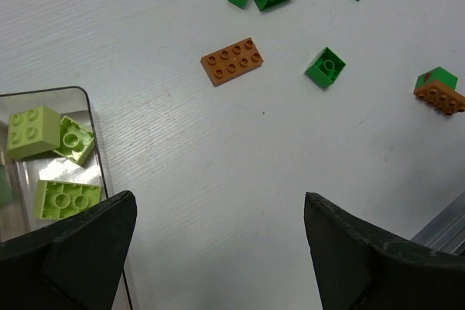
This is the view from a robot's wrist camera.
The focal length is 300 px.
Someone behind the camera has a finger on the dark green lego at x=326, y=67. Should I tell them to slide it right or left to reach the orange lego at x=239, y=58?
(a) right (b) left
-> (b)
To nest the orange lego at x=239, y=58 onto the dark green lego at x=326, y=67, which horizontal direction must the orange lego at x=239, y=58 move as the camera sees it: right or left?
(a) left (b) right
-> (b)
